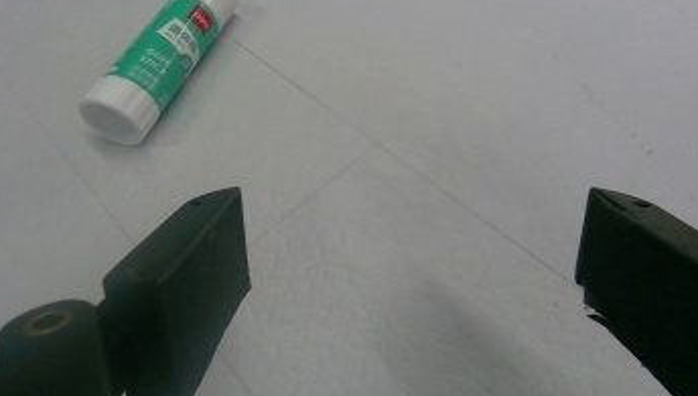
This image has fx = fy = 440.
[INFO] the glue stick @ (159,53) distance from lens: 7.3 inches
[INFO] the point at (138,271) z distance from camera: 2.7 inches
[INFO] the point at (169,269) vs the point at (419,224) farther: the point at (419,224)
[INFO] nearest pick (the point at (335,248), the point at (380,110)): the point at (335,248)
[INFO] the glue stick @ (159,53)–the point at (419,224) distance: 5.0 inches
